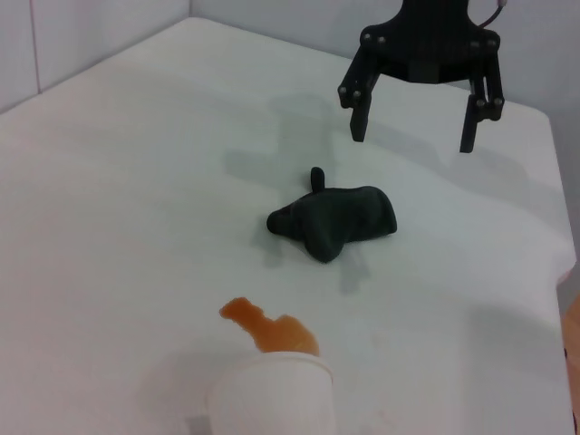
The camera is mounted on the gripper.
Input: From where this photo was taken, how far away is the surface at <326, 87>? Answer in millimetres. No need to be exact. Digits only.
Output: 796
Input: From where this photo was taken, how far away is the surface at <36, 282>? Answer in millimetres. No need to be exact. Digits only.
Output: 402
Input: From where this photo was taken, how far away is the surface at <515, 403>? Answer in millimetres. No need to be exact. Digits only.
Output: 391
Input: From where this photo was taken, how far away is the surface at <256, 76>? Answer in millimetres. No need to be exact. Digits only.
Output: 784
Input: From where this photo was taken, how far away is the surface at <241, 387>? Answer in millimetres. No need to be exact. Digits only.
Output: 292
Input: From where this photo was taken, how far away is the surface at <430, 305>? Answer in millimetres. No need to be exact. Digits only.
Output: 457
